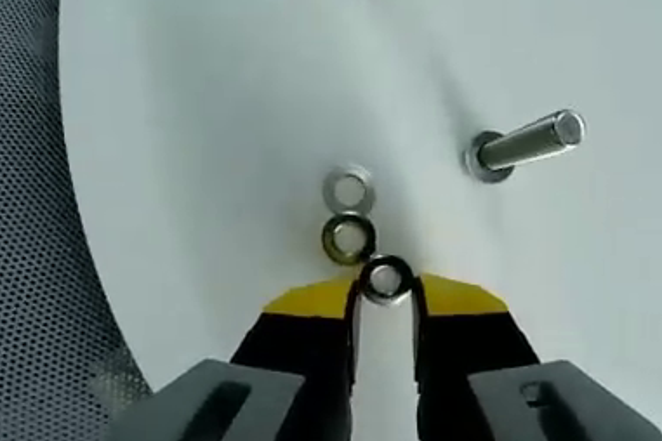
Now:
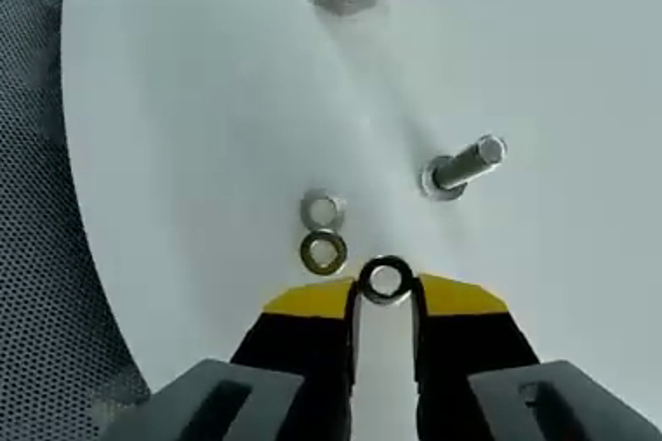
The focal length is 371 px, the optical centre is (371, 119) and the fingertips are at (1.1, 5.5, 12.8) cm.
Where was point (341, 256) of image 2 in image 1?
[369, 242]
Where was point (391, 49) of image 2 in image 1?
[428, 9]
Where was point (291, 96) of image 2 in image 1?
[314, 58]
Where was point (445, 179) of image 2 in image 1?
[493, 159]
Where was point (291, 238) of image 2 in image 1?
[311, 223]
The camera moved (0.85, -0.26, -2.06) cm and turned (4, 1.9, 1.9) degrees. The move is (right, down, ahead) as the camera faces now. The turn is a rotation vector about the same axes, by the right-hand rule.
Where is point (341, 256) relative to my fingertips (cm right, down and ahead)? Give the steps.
In image 1: (369, 242)
Lens distortion: too large to triangulate
Estimated depth ≈ 14.2 cm
Right of the camera ≈ -1.2 cm
Down from the camera ≈ 5.5 cm
From the fingertips = (right, down, depth) - fingertips = (-1.2, 5.5, 14.2) - (1.1, 5.5, 12.8) = (-2.3, 0.0, 1.4) cm
Between the fingers? maybe
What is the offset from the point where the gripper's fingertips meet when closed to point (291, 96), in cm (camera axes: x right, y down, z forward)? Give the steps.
In image 1: (314, 58)
Lens distortion: small
Corrected for the turn = (314, 58) rotated by (-4, -1.9, -1.9) degrees = (300, 86)
Parallax in y = 86 - 96 = -10 px
Pixels from centre = 86 - 119 = -33 px
Depth = (focal length × move down - pixels from centre × move ahead) / parallax = (371 × (-0.26) - (-33) × (-2.06)) / (-10) = (-96.46 - 67.98) / (-10) = -164.44 / (-10) = 16.4 cm
Right of the camera = (x - centre x) × depth / focal length = (291 - 371) × 16.4 / 371 = -3.5 cm
Down from the camera = (y - centre y) × depth / focal length = (96 - 119) × 16.4 / 371 = -1.0 cm
From the fingertips = (right, down, depth) - fingertips = (-3.5, -1.0, 16.4) - (1.1, 5.5, 12.8) = (-4.6, -6.5, 3.6) cm
Between the fingers? no
